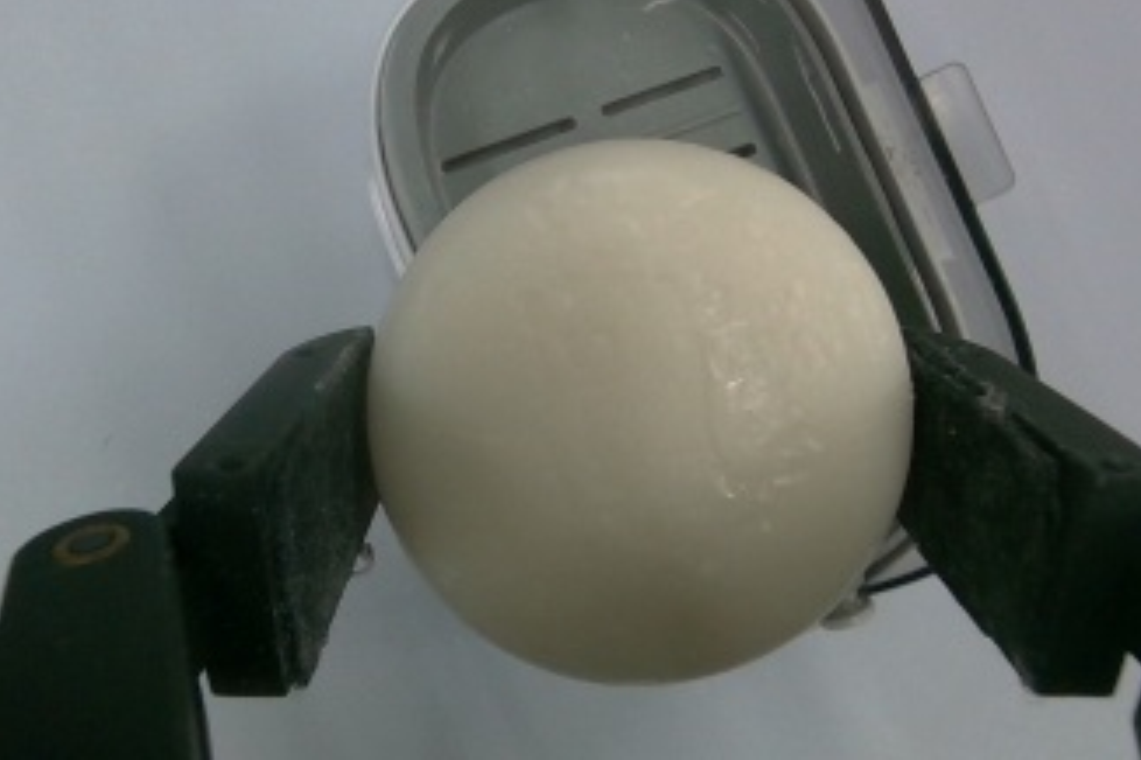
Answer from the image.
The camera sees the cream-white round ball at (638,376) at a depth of 8 centimetres.
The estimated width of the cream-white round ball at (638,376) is 6 centimetres.
